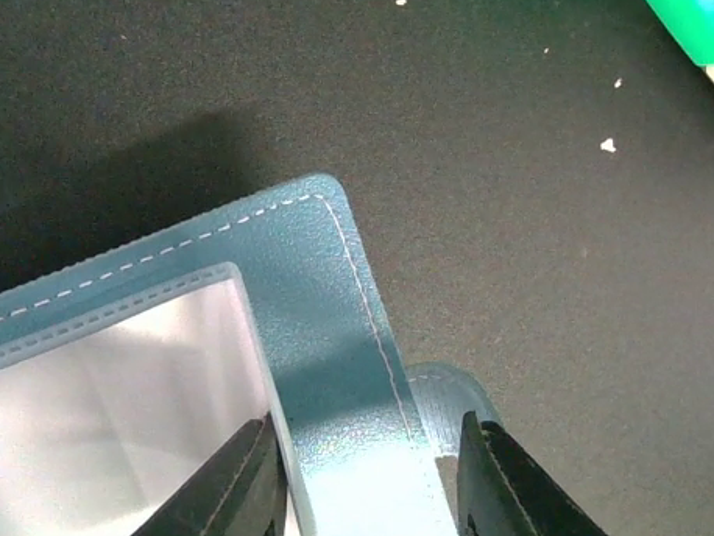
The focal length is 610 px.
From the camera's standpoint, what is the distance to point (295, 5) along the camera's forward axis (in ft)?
0.37

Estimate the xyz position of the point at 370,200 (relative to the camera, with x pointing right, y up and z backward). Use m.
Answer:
(0.003, 0.014, -0.128)

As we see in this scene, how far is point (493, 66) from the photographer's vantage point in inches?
5.56

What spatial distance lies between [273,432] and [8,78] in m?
0.07

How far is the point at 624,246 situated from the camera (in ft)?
0.59

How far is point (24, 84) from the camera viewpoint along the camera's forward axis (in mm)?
90

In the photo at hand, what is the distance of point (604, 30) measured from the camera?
0.530 feet

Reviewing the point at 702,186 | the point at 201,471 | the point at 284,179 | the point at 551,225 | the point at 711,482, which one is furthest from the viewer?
the point at 711,482

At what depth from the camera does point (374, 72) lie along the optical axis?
0.406 feet

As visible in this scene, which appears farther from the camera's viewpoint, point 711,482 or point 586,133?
point 711,482

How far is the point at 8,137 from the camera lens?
3.56 inches

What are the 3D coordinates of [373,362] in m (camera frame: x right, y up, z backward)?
(0.002, -0.014, -0.091)

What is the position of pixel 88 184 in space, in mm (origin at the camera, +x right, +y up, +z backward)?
(-43, 13, -97)

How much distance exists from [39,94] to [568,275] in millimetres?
134

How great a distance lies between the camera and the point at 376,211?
12.9cm

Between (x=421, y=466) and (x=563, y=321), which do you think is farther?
(x=563, y=321)

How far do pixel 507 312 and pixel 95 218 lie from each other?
0.10m

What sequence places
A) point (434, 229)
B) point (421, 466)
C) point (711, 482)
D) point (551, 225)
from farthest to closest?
point (711, 482) > point (551, 225) > point (434, 229) > point (421, 466)

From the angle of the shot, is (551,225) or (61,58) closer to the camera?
(61,58)

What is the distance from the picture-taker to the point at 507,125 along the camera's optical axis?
147 mm

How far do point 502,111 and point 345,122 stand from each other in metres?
0.04

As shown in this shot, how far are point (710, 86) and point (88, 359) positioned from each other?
201 millimetres
